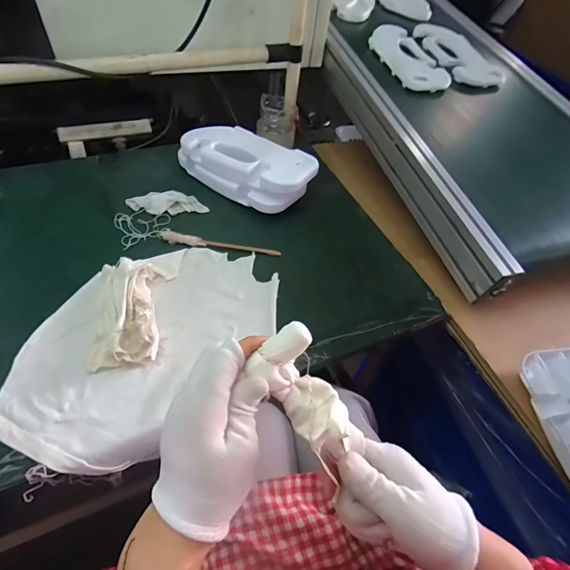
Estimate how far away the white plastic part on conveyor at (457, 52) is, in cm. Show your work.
Opposite edges: (421, 23), (490, 87)
True size: about 23.5 cm
Apparent size = sqrt((490 - 421)^2 + (87 - 23)^2) = 94 px
Focal length: about 360 px
Distance from the camera = focal length * true size / apparent size = 360 * 23.5 / 94 = 90.0 cm
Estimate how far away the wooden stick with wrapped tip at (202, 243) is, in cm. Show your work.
Opposite edges: (159, 232), (280, 255)
True size: about 21.3 cm
Apparent size = sqrt((280 - 159)^2 + (255 - 232)^2) = 123 px
Distance from the camera = focal length * true size / apparent size = 360 * 21.3 / 123 = 62.3 cm
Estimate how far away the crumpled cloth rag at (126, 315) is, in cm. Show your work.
Opposite edges: (142, 261), (121, 366)
True size: about 15.4 cm
Apparent size = sqrt((142 - 121)^2 + (366 - 261)^2) = 107 px
Distance from the camera = focal length * true size / apparent size = 360 * 15.4 / 107 = 51.8 cm
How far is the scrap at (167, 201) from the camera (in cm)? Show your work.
Opposite edges: (125, 200), (209, 210)
True size: about 16.0 cm
Apparent size = sqrt((209 - 125)^2 + (210 - 200)^2) = 85 px
Distance from the camera = focal length * true size / apparent size = 360 * 16.0 / 85 = 67.8 cm
